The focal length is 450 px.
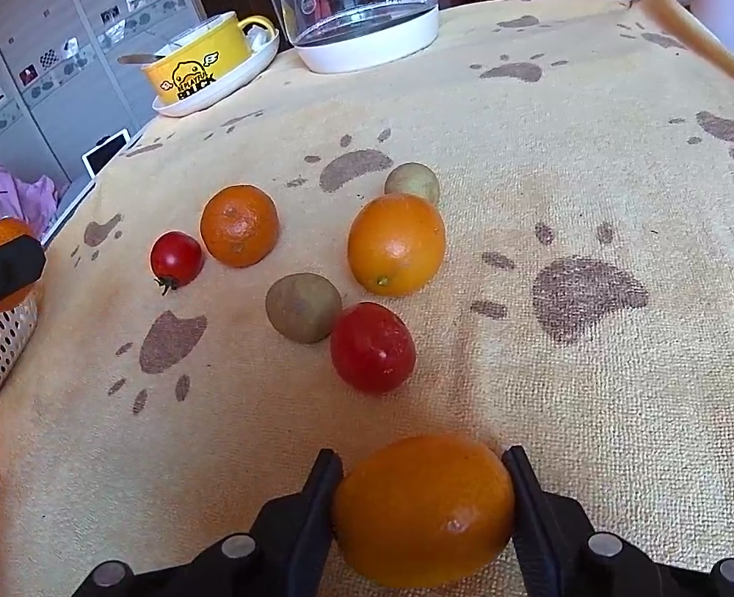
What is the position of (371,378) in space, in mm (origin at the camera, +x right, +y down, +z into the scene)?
(1, 25, 141)

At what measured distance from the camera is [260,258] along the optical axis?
22.3 cm

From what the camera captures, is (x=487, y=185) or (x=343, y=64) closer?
(x=487, y=185)

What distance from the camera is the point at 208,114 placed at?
456 millimetres

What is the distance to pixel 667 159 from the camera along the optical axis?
190 mm

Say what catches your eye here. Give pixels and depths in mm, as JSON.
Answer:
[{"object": "small red tomato", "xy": [176, 257], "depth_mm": 224}, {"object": "smooth oval orange", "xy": [423, 510], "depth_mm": 86}, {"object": "bigger red tomato", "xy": [372, 346], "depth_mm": 140}, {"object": "smaller tangerine", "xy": [240, 225], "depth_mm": 209}]

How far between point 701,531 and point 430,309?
0.401ft

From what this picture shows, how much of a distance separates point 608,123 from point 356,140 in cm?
15.8

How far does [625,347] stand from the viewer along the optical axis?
0.133 metres

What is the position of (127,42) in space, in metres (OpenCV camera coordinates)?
(-1.901, -2.003, 2.738)

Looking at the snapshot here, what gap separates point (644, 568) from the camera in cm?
5.8

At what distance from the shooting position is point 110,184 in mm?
394

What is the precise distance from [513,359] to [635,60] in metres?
0.289

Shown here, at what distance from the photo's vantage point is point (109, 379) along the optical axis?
0.681 ft

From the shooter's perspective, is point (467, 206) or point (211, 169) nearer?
point (467, 206)

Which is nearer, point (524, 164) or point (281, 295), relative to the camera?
point (281, 295)

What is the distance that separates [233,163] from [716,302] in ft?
1.023

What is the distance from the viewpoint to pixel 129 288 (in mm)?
260
